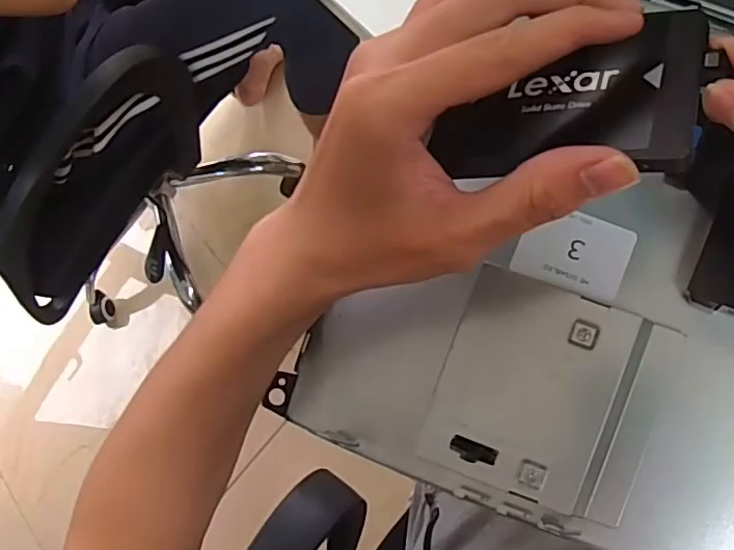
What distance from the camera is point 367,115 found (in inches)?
7.37

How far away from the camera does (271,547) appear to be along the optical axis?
1.561ft

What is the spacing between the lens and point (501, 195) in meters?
0.193

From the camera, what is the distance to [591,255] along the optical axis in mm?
274

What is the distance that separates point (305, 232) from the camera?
221 millimetres
